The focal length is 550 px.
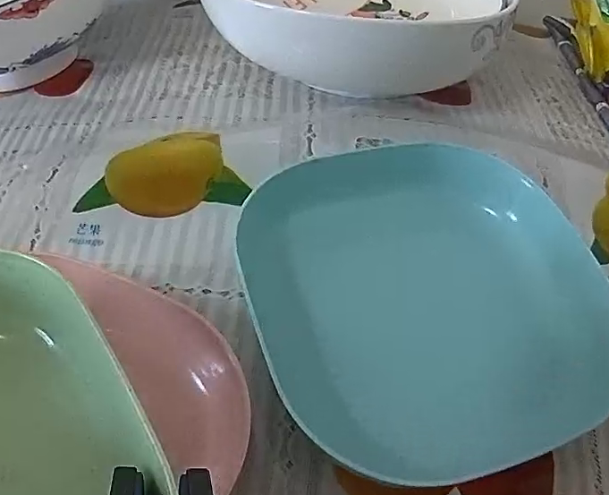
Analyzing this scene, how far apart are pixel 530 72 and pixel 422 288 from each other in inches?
8.99

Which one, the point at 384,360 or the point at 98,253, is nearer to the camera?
the point at 384,360

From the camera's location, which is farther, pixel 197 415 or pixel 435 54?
pixel 435 54

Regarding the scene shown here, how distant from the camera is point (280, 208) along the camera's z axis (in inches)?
8.89

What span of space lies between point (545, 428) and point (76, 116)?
0.946ft

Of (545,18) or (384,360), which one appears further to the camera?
(545,18)

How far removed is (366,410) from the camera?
0.186 meters

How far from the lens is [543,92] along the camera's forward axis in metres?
0.340

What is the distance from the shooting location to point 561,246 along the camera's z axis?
0.217 meters

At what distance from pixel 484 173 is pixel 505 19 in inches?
3.66

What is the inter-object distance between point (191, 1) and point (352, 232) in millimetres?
284

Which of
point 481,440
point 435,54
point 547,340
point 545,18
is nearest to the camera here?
point 481,440

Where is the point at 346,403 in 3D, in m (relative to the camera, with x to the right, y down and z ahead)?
(0.016, 0.053, 0.187)

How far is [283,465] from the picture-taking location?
0.173 m

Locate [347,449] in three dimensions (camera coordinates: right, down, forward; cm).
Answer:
(1.6, 6.4, 17.0)

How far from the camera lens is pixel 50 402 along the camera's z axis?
5.64 inches

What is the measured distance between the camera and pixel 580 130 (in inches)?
12.45

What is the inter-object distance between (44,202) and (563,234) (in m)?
0.240

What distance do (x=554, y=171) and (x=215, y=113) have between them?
0.188m

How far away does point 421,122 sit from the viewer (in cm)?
29.7

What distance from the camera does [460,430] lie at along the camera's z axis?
18.3cm

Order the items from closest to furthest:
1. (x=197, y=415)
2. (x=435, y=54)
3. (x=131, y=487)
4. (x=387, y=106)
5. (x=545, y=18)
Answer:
(x=131, y=487) < (x=197, y=415) < (x=435, y=54) < (x=387, y=106) < (x=545, y=18)

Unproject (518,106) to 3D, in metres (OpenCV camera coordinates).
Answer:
(0.138, -0.092, 0.325)
